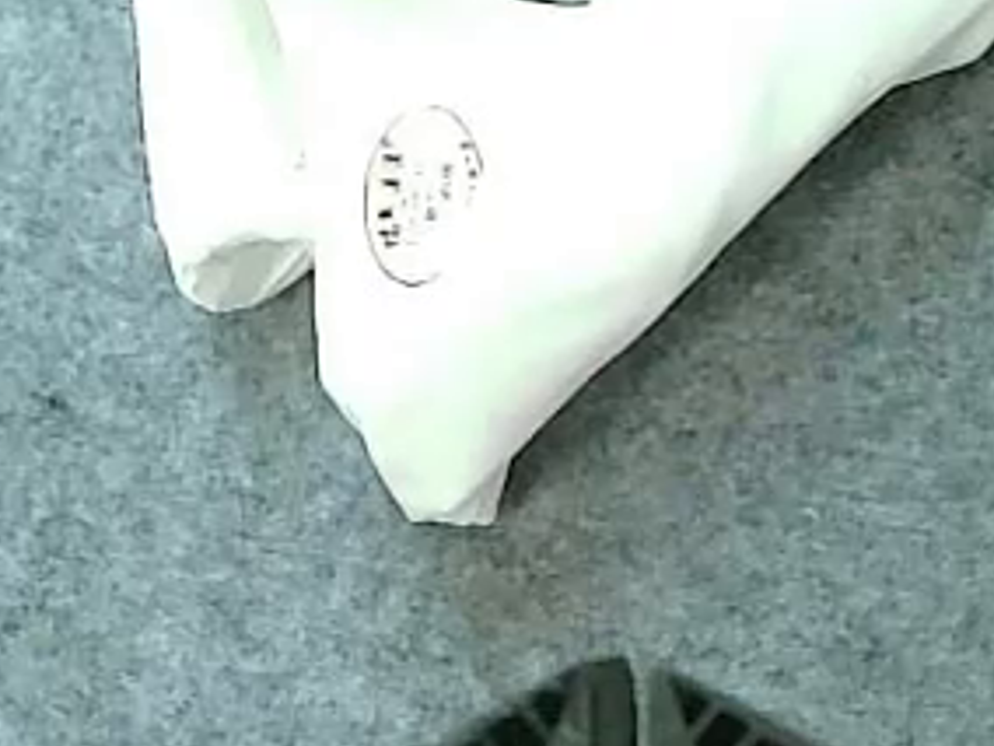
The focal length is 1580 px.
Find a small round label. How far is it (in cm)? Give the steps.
Pixel: (421, 183)
Edges: (385, 273), (448, 113)
Size in the image = sqrt((448 - 385)^2 + (273 - 113)^2) = 172 px
Real size: about 2.4 cm
Depth = focal length * real size / size in the image = 1580 * 2.4 / 172 = 22.0 cm
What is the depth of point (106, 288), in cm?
26.1
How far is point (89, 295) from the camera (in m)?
0.262
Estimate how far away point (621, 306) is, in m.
0.220
